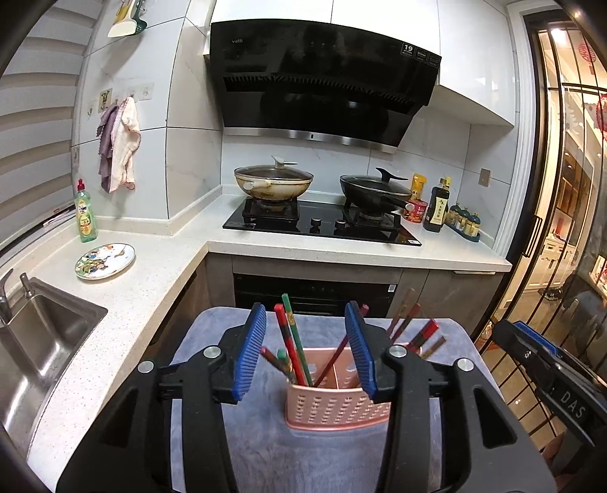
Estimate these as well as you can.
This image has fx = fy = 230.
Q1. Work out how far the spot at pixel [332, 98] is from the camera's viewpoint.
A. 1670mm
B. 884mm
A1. B

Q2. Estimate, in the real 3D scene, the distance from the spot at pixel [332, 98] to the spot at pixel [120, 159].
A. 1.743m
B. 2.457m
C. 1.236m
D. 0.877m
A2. D

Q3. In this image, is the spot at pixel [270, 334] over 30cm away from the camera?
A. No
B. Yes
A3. B

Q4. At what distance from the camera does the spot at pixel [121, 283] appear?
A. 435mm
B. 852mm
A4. A

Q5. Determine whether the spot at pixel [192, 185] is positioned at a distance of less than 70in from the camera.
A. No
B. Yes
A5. B

